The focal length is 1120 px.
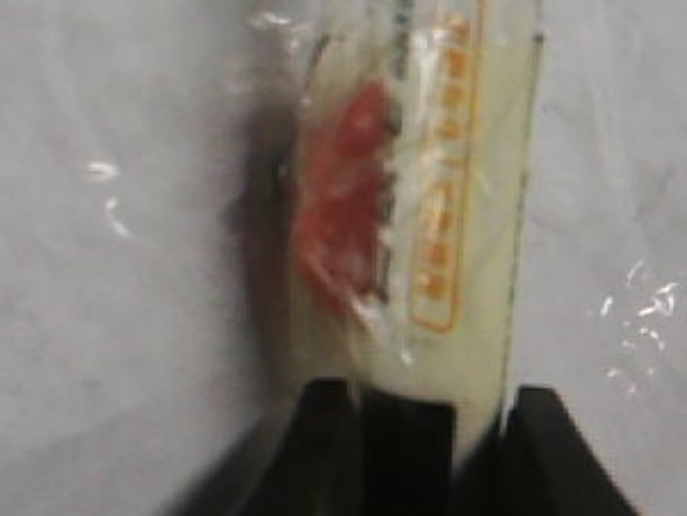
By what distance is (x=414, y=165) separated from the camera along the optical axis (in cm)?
9.7

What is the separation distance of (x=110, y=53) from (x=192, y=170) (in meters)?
0.01

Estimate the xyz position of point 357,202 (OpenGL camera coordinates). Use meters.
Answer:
(0.001, 0.005, -0.105)

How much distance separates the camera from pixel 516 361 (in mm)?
160

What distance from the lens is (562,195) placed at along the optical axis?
167 millimetres

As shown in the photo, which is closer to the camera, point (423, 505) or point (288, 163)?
point (423, 505)

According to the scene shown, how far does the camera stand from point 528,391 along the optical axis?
0.367 ft

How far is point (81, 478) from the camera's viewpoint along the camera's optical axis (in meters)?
0.11

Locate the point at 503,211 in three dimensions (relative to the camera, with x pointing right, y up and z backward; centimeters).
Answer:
(1.4, 0.4, -9.8)

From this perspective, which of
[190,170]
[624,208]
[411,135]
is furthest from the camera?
[624,208]

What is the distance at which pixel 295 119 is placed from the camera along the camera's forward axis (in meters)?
0.13

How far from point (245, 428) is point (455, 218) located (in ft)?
0.13

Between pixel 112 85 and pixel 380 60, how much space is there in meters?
0.03

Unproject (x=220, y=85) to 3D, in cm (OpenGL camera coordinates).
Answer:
(-1.3, 1.9, -12.2)

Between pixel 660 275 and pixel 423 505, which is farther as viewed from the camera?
pixel 660 275

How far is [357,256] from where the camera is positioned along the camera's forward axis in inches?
4.11

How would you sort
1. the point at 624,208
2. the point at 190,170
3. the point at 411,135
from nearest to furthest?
the point at 411,135
the point at 190,170
the point at 624,208

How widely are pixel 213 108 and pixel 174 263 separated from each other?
0.02 meters

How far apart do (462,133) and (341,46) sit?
25 millimetres

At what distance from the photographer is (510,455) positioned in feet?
0.33

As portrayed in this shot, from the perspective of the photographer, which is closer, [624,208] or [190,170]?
[190,170]

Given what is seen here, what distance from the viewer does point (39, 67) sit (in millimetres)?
107
